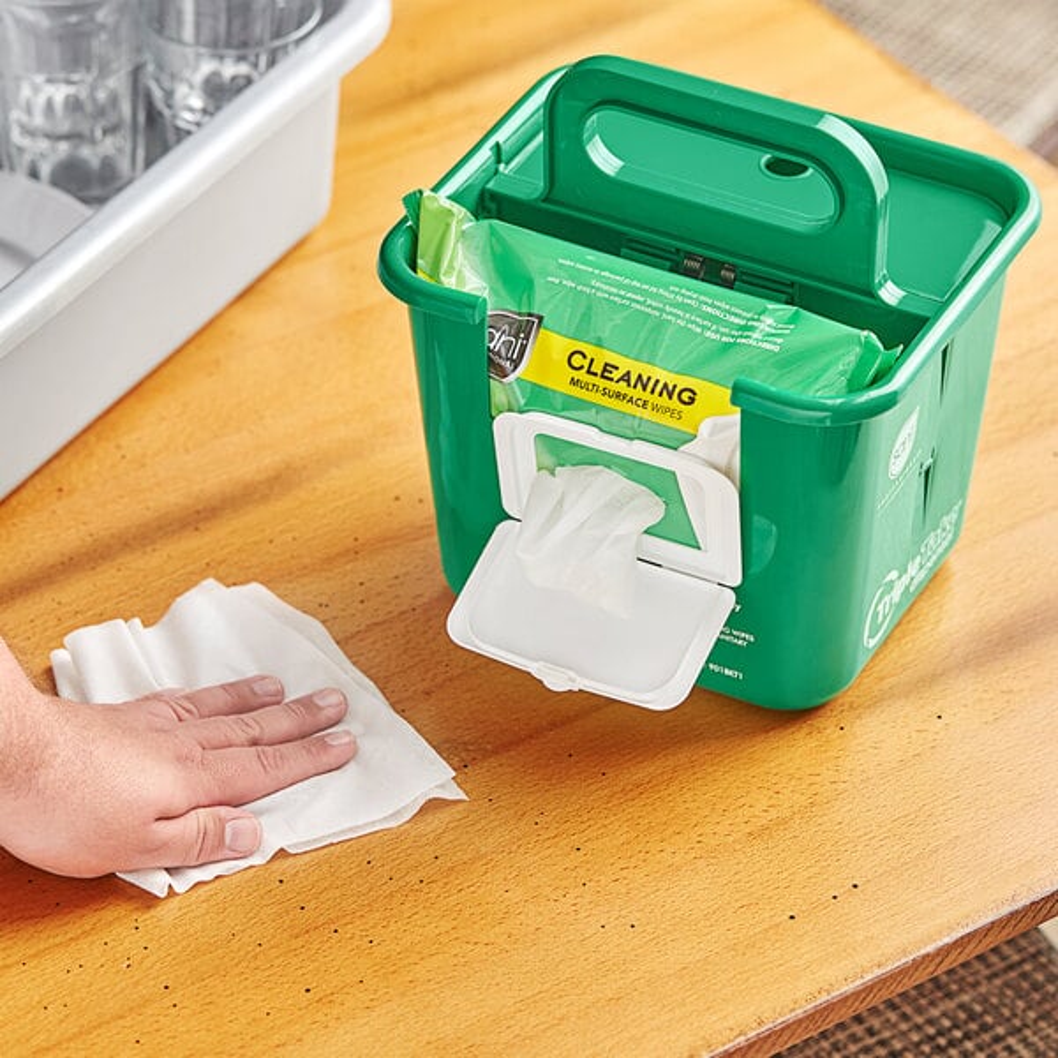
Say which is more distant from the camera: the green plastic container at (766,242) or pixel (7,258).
pixel (7,258)

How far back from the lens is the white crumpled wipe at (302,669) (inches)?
approximately 52.4 inches

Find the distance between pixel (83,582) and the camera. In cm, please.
approximately 138.0 centimetres

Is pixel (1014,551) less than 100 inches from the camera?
yep

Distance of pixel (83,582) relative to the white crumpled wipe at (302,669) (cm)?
approximately 12.5 centimetres

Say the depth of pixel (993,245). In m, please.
approximately 1.249 metres

